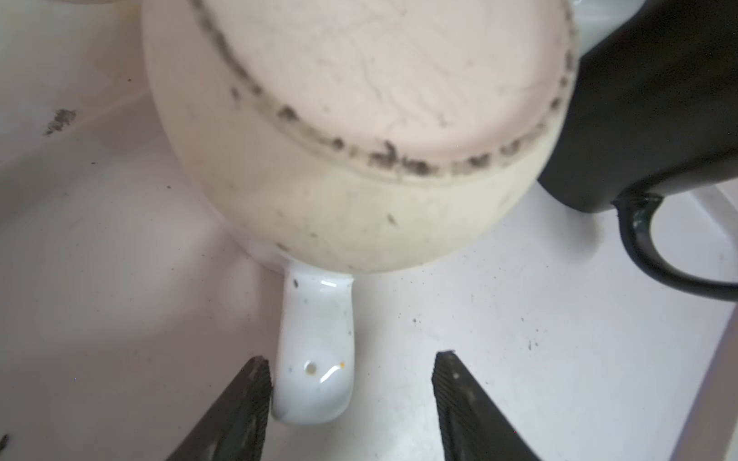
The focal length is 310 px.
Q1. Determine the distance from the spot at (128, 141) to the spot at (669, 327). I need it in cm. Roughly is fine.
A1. About 27 centimetres.

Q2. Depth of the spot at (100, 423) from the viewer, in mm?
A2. Estimated at 100 millimetres.

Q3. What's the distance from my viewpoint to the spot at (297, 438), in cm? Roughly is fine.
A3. About 12 centimetres.

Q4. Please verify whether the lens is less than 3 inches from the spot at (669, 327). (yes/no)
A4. no

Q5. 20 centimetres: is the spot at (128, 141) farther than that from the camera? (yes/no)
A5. no

